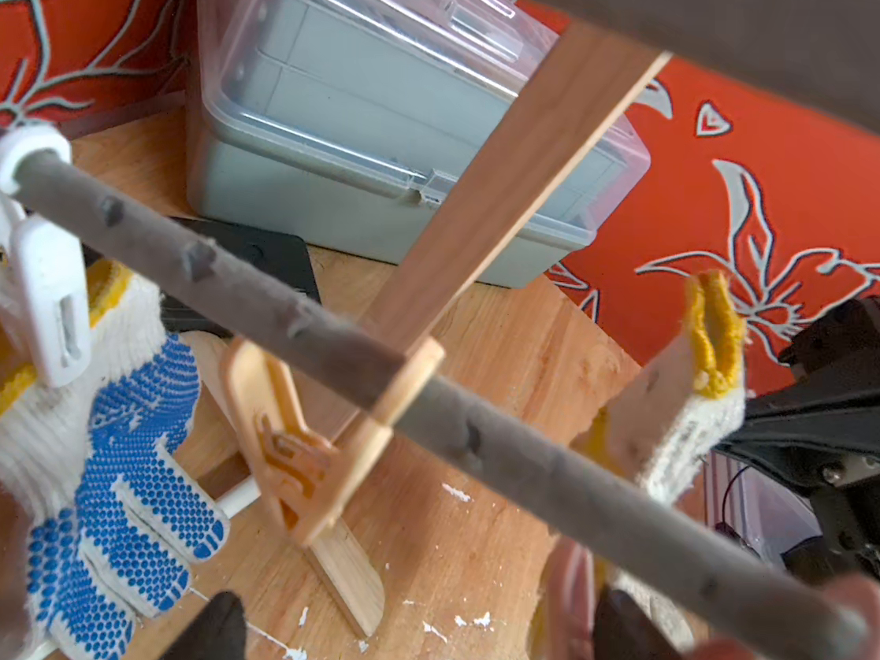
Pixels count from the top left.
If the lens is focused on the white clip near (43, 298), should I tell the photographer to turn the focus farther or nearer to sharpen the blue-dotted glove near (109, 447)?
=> Farther
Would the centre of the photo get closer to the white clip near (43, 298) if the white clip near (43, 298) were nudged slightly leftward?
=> No
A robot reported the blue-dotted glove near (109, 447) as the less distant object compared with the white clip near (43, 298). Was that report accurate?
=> No
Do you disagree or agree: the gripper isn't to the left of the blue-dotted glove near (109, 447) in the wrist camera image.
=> Agree
